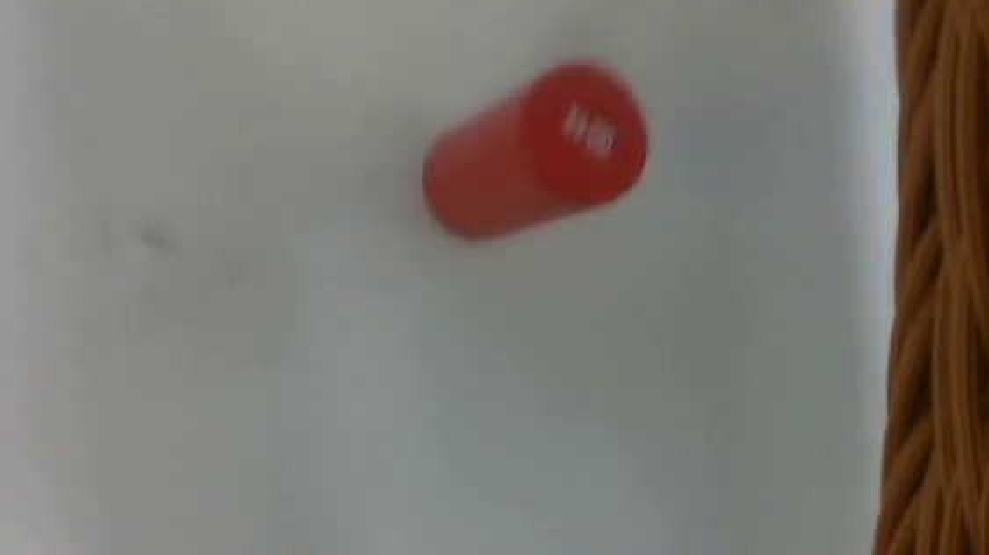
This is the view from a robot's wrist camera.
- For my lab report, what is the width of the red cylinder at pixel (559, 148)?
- 2.6 cm
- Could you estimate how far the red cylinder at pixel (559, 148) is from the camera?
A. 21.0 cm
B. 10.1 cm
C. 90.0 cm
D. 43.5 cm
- A
